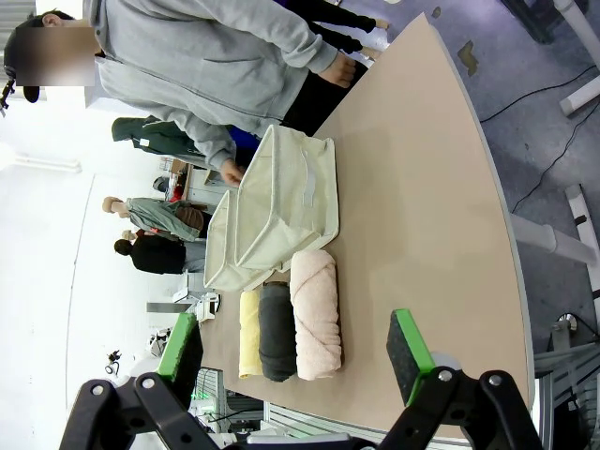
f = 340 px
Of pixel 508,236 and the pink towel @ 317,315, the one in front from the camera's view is pixel 508,236.
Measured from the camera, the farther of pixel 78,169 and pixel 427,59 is pixel 78,169.
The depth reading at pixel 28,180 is 170.2 inches.
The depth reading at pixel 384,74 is 21.2 inches.
